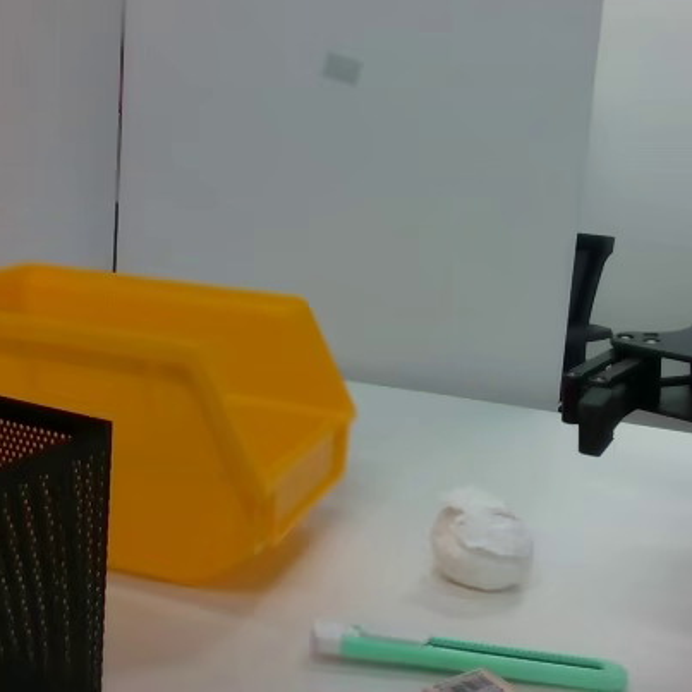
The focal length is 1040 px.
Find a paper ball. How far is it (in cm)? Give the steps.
Position in the image: (479, 538)
Opposite edges: (433, 525), (530, 558)
Size in pixels = √((530 − 433)² + (558 − 525)²) = 102 px
True size ≈ 5.0 cm
Distance = focal length × true size / size in pixels = 1040 × 5.0 / 102 = 51.0 cm
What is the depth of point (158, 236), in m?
0.936
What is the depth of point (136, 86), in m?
0.919
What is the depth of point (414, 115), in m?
0.861
